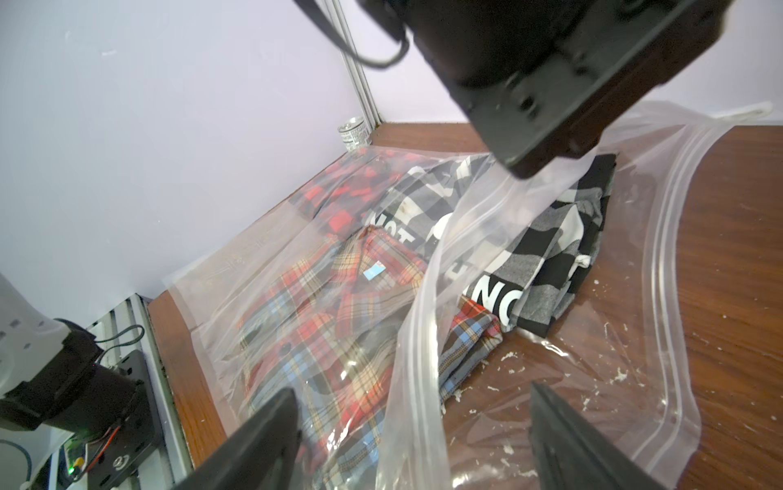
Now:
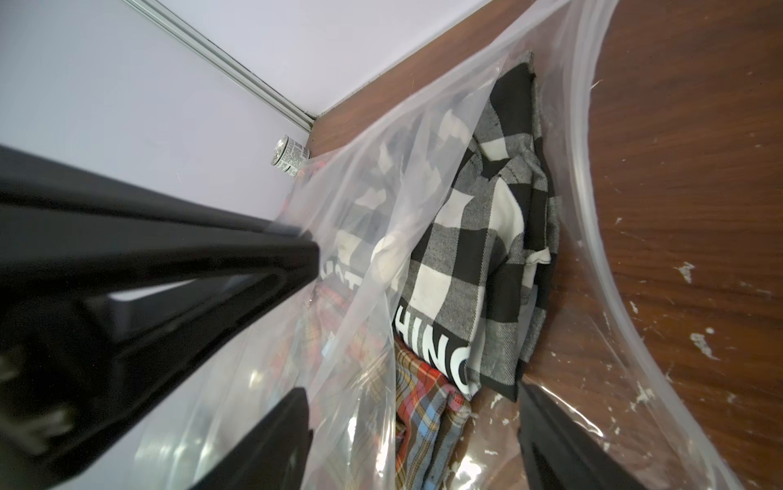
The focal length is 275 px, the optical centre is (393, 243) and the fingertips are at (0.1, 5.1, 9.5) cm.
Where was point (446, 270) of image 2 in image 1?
[508, 248]
